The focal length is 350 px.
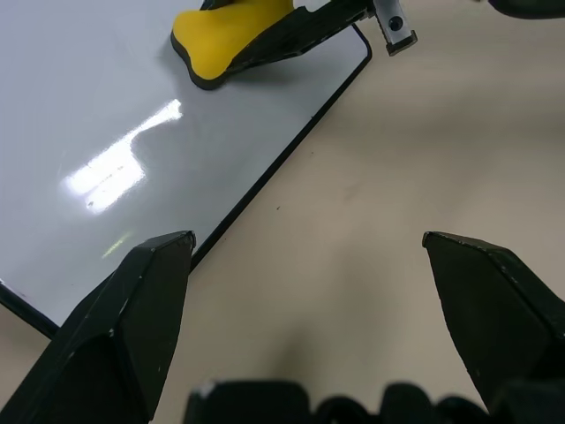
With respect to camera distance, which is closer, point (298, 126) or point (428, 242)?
point (428, 242)

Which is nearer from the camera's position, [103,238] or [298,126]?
[103,238]

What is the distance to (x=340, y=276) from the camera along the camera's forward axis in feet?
0.538

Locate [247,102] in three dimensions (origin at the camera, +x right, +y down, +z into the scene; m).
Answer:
(-0.020, -0.065, 0.203)

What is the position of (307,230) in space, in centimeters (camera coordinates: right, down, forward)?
(1.3, 0.8, 18.4)

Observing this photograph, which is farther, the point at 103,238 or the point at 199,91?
the point at 199,91

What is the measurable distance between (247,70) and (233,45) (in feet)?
0.096

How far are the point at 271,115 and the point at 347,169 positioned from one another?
56 millimetres

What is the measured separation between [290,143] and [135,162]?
0.091m

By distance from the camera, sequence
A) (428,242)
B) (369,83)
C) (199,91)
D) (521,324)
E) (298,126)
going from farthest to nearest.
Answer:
(369,83) → (298,126) → (199,91) → (428,242) → (521,324)

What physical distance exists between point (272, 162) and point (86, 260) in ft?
0.353

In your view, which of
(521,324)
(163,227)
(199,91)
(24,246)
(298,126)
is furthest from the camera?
(298,126)

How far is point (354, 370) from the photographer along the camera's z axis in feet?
0.444

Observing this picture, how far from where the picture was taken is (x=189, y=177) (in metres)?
0.174

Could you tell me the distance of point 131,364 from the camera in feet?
0.204

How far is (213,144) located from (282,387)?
0.152 m

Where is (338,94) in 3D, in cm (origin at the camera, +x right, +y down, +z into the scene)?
(4.0, -8.4, 24.5)

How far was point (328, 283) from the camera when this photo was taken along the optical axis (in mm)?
162

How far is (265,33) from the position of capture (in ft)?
0.555

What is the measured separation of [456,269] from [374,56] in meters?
0.241

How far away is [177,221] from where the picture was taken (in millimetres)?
166

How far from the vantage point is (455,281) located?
8.7cm

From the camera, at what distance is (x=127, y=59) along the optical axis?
172mm
